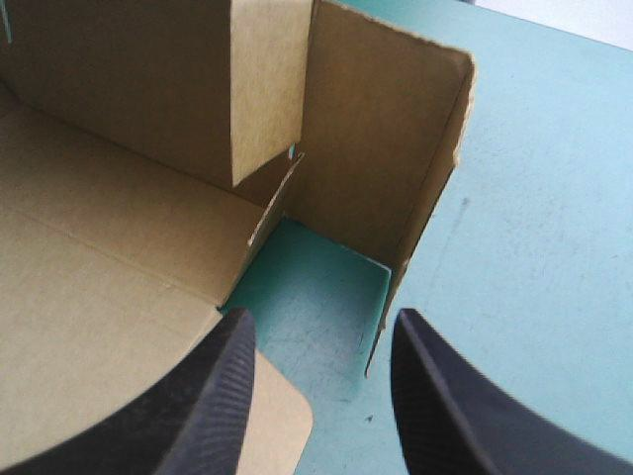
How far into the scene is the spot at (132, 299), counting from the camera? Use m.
Somewhere near 0.361 meters.
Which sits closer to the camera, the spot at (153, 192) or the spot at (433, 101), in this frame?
the spot at (433, 101)
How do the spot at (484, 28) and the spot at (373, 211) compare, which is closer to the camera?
The spot at (373, 211) is closest.
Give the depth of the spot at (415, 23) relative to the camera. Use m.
The depth is 0.619 meters.
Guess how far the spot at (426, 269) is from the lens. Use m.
Roughly 0.399 meters from the viewpoint.
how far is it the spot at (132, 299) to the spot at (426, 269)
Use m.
Close to 0.229 meters.
